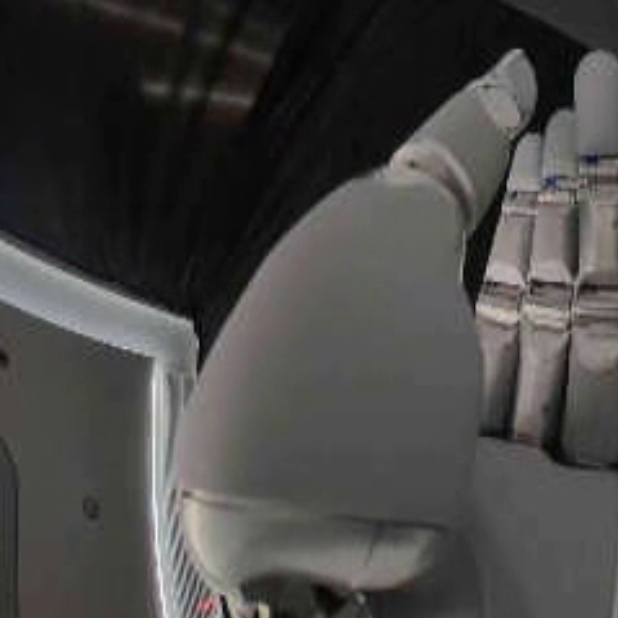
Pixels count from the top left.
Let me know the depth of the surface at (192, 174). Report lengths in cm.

127.6 cm.

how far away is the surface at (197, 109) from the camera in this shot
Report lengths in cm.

109.6 cm.

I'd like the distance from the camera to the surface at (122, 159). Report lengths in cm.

117.9 cm.

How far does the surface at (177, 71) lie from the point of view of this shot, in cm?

98.7 cm.

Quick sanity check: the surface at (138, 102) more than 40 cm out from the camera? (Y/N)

Y.

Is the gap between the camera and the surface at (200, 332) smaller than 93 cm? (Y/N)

N.

